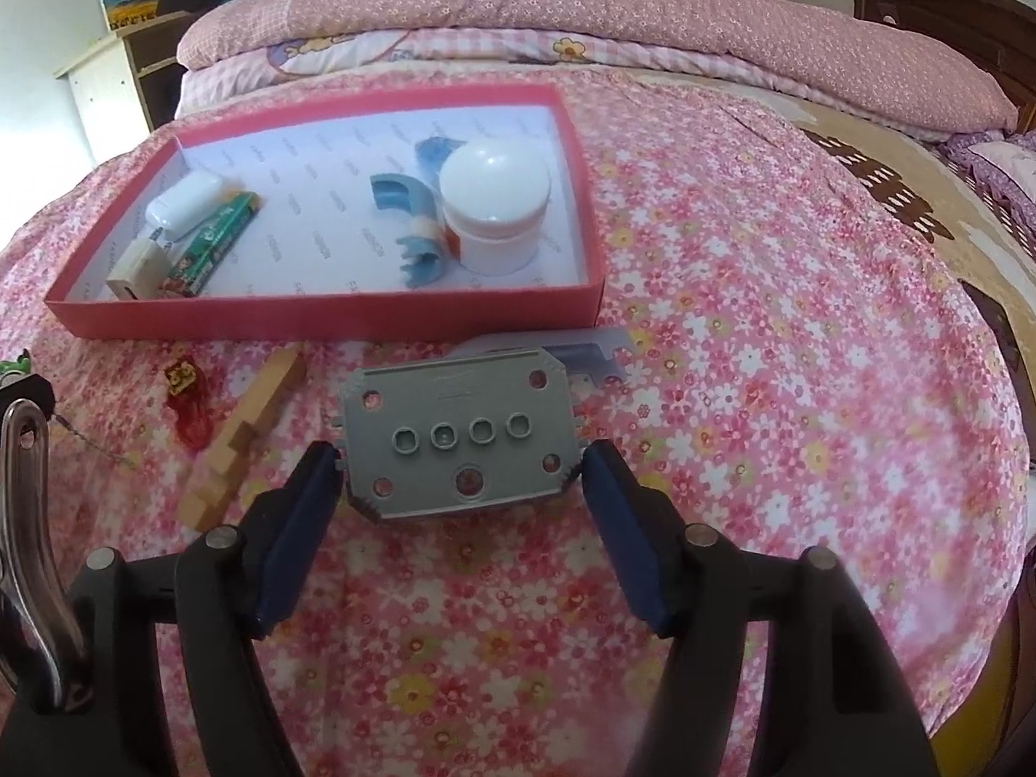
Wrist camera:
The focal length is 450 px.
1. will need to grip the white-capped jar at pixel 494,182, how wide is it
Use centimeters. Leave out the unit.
3.8
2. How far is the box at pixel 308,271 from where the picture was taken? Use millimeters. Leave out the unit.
197
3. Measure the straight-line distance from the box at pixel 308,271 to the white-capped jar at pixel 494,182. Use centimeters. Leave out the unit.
9.7
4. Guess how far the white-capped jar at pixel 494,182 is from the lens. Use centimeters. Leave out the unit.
15.2
